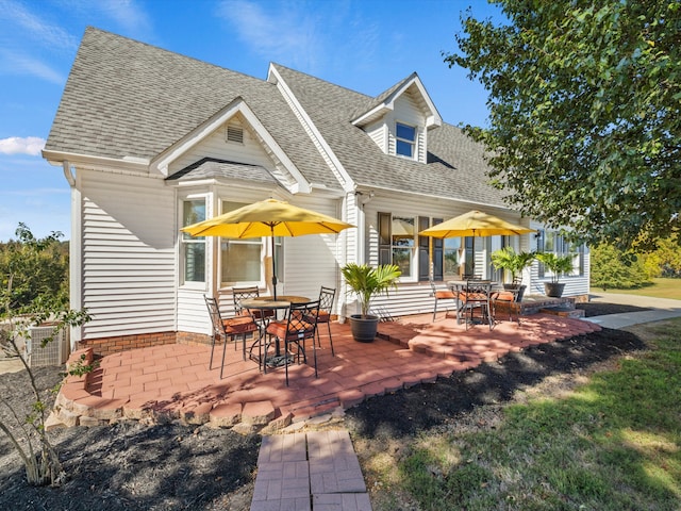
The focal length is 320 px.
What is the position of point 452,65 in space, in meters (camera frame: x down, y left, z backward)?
(-4.00, -2.36, -6.64)

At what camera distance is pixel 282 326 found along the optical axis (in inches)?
205

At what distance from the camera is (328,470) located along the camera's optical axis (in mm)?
2994

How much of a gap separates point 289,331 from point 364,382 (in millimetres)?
1372

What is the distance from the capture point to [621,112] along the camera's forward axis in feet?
13.1

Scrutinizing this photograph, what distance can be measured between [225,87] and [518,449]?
38.9ft

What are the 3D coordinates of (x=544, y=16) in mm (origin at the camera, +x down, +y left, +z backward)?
(-3836, -3272, -5066)

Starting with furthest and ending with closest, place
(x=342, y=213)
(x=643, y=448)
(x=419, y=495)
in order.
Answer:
(x=342, y=213), (x=643, y=448), (x=419, y=495)

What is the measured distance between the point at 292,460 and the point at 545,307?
34.2 feet

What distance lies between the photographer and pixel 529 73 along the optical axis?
5180 mm

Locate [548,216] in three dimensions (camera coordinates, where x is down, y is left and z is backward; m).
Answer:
(-0.78, -4.20, -6.38)

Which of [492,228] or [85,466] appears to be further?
[492,228]

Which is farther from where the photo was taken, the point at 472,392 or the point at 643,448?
the point at 472,392

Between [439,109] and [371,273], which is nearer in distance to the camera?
[371,273]

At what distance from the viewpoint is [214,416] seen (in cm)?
372

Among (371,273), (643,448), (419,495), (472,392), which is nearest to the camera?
(419,495)

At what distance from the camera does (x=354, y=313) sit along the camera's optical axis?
8.85 meters

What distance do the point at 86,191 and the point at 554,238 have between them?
16.3 metres

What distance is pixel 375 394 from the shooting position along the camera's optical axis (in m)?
4.40

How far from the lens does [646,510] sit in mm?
2604

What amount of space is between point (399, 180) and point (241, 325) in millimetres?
6481

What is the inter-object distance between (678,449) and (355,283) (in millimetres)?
5265

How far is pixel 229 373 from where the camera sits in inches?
204
